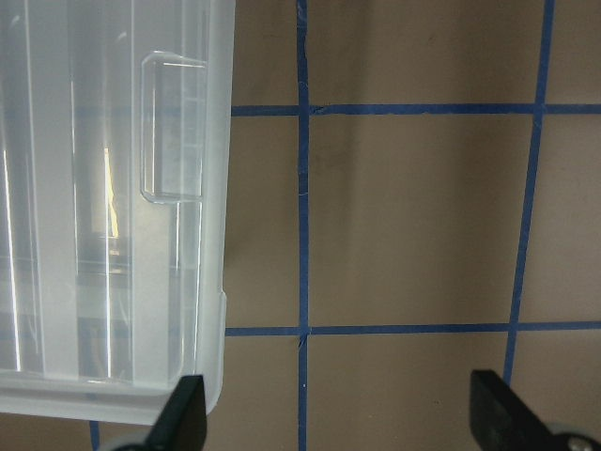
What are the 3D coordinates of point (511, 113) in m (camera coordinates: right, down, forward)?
(0.207, -0.110, 0.436)

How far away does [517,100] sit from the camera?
1.423 ft

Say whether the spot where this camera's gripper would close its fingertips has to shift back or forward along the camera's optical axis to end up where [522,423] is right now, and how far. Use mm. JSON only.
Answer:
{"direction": "back", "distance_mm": 46}

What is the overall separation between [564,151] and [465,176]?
10.5 centimetres

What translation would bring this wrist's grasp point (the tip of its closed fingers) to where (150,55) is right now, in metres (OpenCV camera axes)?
(-0.122, -0.179, 0.149)

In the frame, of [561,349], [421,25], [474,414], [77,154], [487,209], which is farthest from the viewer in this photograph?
[561,349]

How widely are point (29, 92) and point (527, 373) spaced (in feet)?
1.86

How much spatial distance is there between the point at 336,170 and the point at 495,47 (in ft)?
0.64

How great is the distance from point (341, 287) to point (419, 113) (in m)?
0.20

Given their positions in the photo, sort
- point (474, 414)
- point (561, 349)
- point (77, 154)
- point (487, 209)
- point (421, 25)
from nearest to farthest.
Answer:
point (474, 414) → point (77, 154) → point (421, 25) → point (487, 209) → point (561, 349)

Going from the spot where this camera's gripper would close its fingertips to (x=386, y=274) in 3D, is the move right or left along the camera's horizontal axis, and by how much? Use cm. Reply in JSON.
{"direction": "right", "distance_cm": 7.7}

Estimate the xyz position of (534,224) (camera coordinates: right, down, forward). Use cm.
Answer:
(24.5, 0.2, 46.4)

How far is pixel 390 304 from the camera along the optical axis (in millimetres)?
481

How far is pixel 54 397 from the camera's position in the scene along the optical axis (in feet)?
1.04

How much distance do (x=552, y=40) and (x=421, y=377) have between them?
38.1 centimetres

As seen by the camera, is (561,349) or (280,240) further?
(561,349)

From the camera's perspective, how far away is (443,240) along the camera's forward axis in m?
0.47

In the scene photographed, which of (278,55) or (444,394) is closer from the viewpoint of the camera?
(278,55)

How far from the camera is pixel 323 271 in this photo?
0.47 m

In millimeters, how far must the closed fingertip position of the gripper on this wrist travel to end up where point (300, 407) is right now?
382

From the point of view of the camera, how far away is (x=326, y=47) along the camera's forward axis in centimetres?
41.7

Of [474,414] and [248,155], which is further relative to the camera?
[248,155]

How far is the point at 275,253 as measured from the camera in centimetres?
46.3

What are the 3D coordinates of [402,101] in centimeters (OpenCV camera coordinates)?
(9.6, -12.0, 43.1)

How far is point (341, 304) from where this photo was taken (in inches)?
18.87

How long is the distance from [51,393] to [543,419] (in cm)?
52.8

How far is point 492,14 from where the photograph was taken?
0.41m
